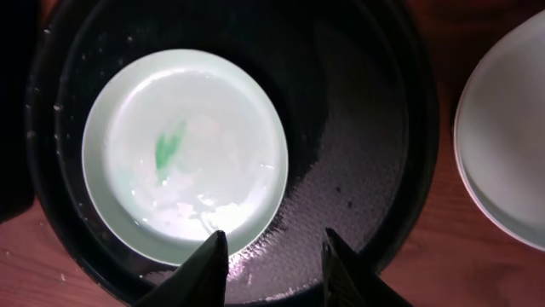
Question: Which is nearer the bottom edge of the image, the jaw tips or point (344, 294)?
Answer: point (344, 294)

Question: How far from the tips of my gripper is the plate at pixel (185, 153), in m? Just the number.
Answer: 0.178

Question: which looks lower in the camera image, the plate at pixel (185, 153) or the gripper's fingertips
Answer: the gripper's fingertips

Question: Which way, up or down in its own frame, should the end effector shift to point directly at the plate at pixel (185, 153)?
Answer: down

